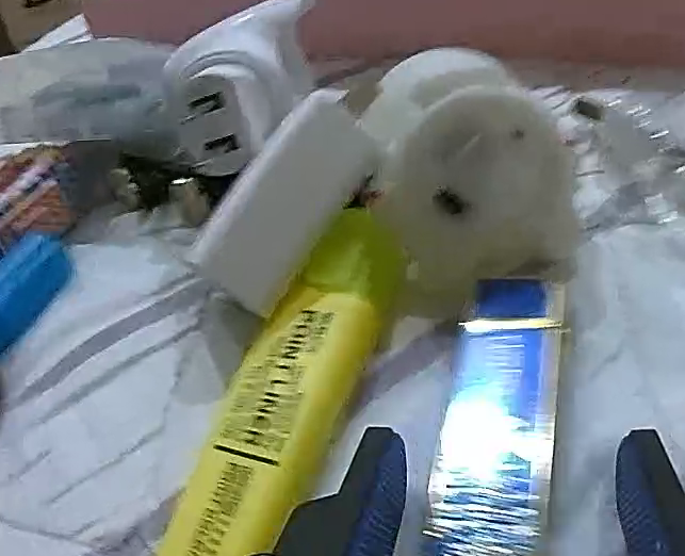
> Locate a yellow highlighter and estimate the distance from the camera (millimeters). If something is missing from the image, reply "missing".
(x=281, y=407), 134 mm
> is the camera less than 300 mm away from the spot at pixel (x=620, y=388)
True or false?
True
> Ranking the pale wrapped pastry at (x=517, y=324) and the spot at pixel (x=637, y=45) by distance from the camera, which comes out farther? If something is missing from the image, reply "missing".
missing
